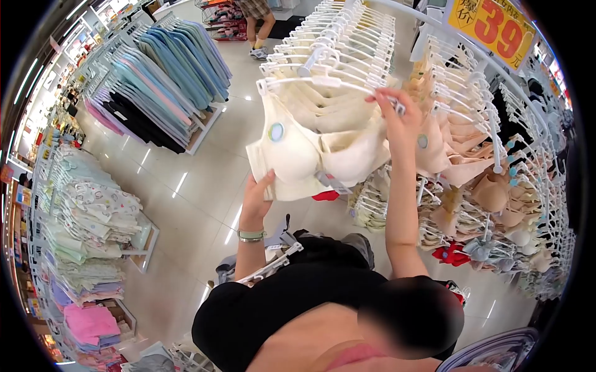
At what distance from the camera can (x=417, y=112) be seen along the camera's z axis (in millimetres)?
229

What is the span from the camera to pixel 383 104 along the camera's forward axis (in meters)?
0.249

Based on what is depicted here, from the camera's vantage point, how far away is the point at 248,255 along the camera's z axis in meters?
0.419

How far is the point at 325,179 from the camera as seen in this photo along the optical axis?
0.393 meters

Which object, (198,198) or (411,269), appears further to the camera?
(198,198)

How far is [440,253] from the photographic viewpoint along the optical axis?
34.73 inches

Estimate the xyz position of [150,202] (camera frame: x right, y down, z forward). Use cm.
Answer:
(-152.7, 20.4, 169.1)

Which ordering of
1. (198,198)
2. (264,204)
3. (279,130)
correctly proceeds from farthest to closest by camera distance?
(198,198)
(264,204)
(279,130)

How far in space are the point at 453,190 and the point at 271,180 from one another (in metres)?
0.795

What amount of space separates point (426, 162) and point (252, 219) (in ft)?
1.506

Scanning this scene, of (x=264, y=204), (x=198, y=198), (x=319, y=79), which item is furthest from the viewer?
(x=198, y=198)

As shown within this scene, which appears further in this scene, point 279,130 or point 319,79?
point 279,130

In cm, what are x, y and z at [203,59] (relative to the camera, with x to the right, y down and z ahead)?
(-61.2, -88.2, 103.8)

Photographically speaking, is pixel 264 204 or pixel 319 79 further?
pixel 264 204

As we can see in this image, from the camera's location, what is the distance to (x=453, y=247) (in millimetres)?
842

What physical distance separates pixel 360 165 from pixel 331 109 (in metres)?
0.172

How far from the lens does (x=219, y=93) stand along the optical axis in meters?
1.340

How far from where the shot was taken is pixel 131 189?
1688 mm

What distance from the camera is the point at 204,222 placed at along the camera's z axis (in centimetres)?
155.2

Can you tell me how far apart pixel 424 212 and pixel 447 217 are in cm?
25.0

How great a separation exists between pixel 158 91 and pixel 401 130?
1.287 m

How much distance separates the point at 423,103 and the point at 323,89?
0.266 metres

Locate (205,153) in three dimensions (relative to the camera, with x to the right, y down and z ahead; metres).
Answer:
(-0.813, -0.304, 1.709)
